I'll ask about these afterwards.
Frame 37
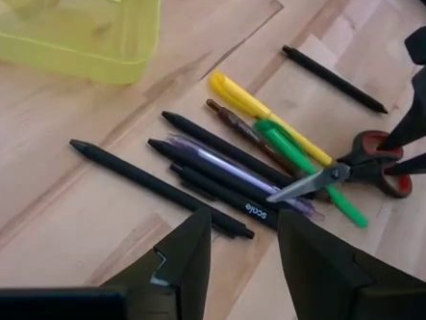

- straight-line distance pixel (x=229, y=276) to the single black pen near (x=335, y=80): 24.3 centimetres.
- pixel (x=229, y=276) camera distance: 22.0 centimetres.
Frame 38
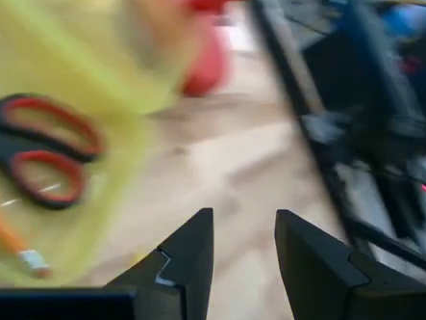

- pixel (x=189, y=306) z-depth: 6.1 centimetres.
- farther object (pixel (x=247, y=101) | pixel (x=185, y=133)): Pixel (x=247, y=101).
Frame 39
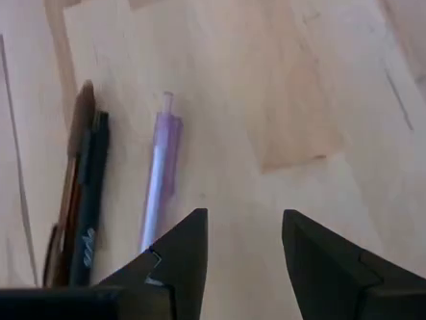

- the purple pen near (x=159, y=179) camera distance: 16.6 centimetres.
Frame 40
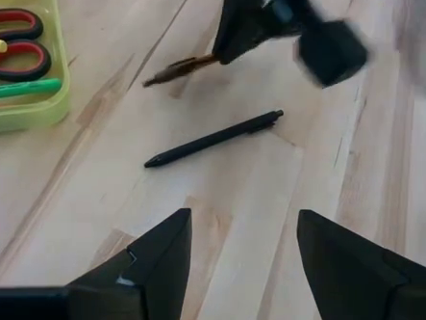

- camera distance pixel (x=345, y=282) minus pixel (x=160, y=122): -20.9 centimetres.
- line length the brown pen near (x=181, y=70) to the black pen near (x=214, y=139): 8.0 centimetres.
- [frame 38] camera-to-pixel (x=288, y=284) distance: 9.0 centimetres.
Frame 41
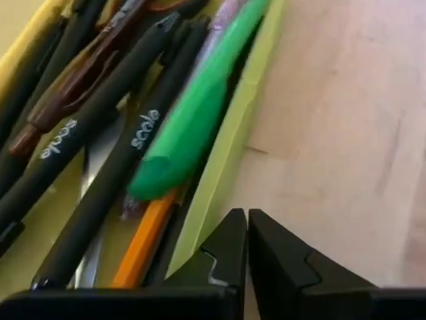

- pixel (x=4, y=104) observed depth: 13.3 centimetres.
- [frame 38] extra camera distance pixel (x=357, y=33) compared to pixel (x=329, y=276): 78.3 centimetres.
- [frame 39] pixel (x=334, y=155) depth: 15.7 centimetres.
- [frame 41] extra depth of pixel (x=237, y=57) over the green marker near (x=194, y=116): 2.0 centimetres.
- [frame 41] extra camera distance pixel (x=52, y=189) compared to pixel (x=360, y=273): 2.3 centimetres.
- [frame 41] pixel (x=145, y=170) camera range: 10.1 centimetres.
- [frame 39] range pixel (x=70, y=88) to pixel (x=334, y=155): 15.7 centimetres.
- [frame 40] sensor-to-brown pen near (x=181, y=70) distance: 30.8 centimetres.
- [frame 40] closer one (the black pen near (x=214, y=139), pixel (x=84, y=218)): Pixel (x=84, y=218).
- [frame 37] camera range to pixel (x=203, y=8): 31.3 centimetres.
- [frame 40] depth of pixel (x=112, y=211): 24.2 centimetres.
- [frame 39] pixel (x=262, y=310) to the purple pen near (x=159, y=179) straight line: 8.3 centimetres.
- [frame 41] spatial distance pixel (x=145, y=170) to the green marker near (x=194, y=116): 2.5 centimetres.
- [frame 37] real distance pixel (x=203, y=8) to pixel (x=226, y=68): 7.1 centimetres.
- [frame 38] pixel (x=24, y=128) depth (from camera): 20.0 centimetres.
